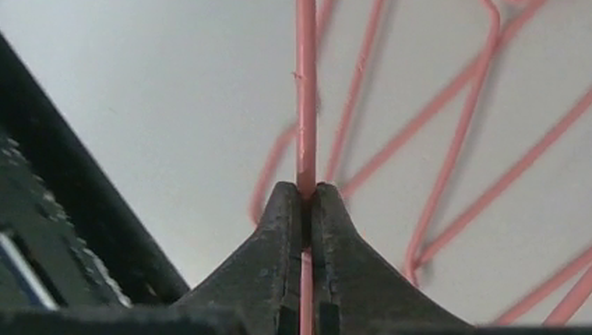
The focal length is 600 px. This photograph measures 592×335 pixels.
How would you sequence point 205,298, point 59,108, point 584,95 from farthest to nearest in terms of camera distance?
point 59,108 → point 584,95 → point 205,298

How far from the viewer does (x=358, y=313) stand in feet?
0.246

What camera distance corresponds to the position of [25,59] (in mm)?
378

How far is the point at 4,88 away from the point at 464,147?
0.297 meters

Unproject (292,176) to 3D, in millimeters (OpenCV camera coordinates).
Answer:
(-2, 4, 329)

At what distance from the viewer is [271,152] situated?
1.087 feet

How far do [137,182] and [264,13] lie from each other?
0.128 meters

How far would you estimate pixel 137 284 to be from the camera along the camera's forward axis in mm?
386

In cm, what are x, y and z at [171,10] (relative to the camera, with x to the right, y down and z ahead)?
(-7.0, -8.9, 33.7)

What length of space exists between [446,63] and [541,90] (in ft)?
0.151

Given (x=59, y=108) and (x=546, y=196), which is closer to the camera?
(x=546, y=196)

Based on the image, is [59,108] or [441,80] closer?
[441,80]

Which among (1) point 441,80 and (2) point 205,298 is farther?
(1) point 441,80

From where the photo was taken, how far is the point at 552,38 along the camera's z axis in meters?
0.272

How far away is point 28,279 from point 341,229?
1.150ft

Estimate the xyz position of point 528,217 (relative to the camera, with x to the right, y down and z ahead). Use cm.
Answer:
(11.3, 2.4, 29.1)

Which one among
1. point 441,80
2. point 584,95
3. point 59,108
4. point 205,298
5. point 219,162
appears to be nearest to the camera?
point 205,298

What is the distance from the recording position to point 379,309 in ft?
0.253

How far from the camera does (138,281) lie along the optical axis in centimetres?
38.6

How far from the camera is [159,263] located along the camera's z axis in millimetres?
381

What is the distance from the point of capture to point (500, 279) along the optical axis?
301 millimetres

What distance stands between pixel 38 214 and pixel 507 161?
11.33 inches

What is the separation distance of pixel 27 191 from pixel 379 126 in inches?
9.17
